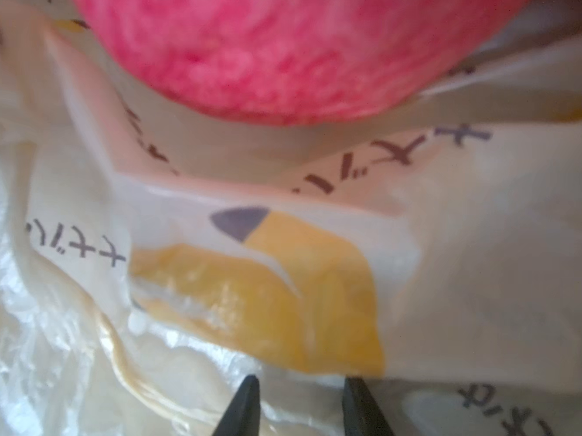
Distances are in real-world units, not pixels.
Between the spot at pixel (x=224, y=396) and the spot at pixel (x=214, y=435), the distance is 1.2 in.
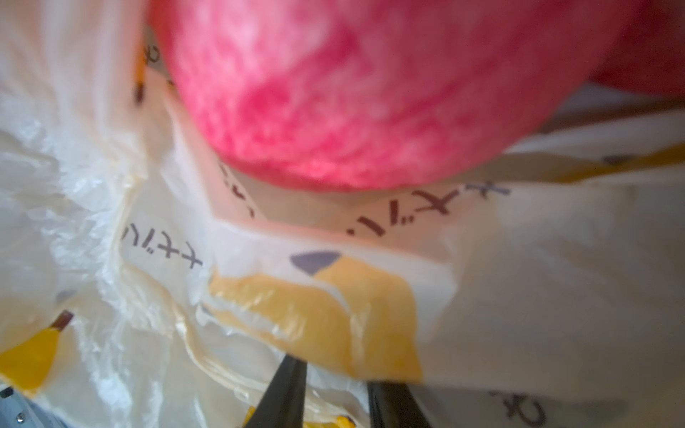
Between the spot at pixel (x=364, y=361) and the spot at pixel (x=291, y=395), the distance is 0.9 in.
